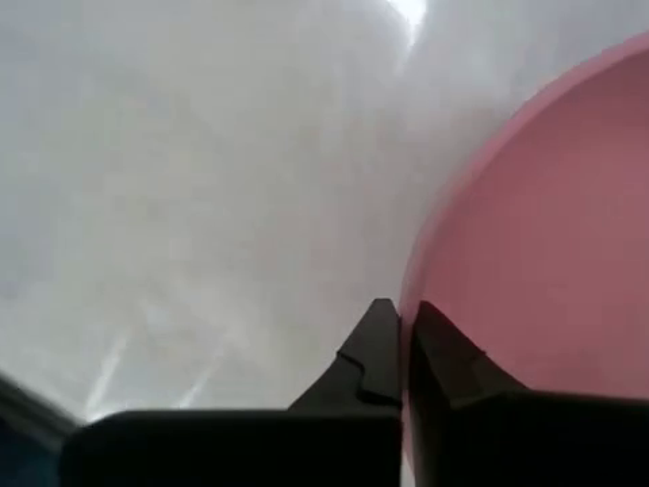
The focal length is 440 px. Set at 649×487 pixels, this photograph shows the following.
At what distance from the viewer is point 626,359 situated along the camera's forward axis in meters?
0.134

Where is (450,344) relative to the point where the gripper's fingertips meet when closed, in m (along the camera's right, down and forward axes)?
(0.006, -0.001, -0.032)

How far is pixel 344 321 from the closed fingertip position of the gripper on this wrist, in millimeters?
108

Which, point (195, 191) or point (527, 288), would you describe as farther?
point (195, 191)

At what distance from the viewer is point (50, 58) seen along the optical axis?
0.197 m

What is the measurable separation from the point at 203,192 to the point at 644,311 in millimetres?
180

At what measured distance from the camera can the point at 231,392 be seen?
227 millimetres

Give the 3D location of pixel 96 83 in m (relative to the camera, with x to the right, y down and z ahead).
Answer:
(-0.101, -0.071, 0.198)

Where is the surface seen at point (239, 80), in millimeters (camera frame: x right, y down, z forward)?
(-37, -72, 194)

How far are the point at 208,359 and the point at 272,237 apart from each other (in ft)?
0.235

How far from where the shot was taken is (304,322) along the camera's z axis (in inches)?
8.52

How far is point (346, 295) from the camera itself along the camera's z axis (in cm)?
21.2

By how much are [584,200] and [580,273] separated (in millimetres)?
23

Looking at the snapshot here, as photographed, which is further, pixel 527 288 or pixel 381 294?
pixel 381 294

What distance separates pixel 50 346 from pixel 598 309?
0.807 feet

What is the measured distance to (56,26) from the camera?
194 millimetres

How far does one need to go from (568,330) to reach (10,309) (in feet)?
0.819

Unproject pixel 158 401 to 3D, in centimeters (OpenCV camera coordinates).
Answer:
(-8.6, 8.2, 23.0)

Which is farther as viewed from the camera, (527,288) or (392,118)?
(392,118)

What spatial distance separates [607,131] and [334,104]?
11.1 centimetres

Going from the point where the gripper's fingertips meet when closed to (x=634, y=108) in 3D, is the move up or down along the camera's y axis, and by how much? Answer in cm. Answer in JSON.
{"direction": "up", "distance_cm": 5.6}

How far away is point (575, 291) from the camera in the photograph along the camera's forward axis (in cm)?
13.1

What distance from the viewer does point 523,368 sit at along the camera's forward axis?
13.2 cm

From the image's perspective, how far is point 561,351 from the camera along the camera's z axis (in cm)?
13.3

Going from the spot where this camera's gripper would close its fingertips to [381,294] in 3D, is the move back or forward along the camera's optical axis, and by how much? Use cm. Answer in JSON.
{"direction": "forward", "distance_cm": 10.2}
